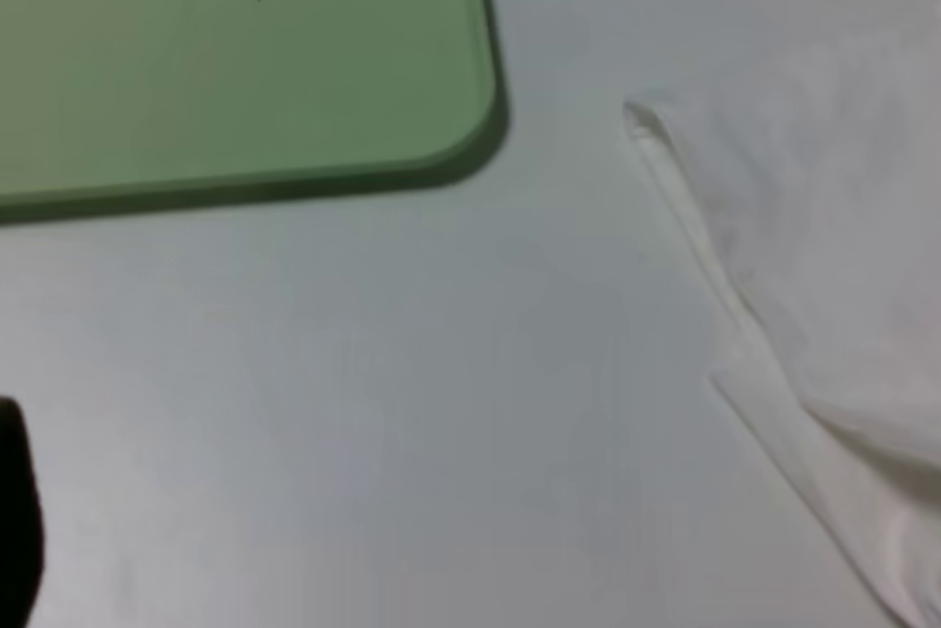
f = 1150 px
What is the depth value of the white cloth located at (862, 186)?
[A] 0.414 meters
[B] 0.805 meters
[C] 1.566 meters
A
Which way is the white cloth from the fingertips, left or right, and how far?
[A] left 0.140 meters
[B] right 0.140 meters
B
